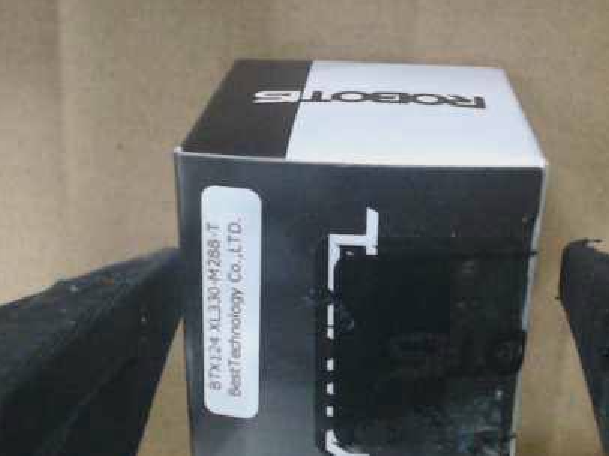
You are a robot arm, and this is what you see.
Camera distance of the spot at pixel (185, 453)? 20.7 centimeters
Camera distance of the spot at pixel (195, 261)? 13.1 centimeters
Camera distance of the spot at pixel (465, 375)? 13.3 centimeters
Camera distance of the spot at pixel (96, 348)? 11.8 centimeters
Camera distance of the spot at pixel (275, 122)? 13.8 centimeters
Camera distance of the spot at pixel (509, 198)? 12.3 centimeters
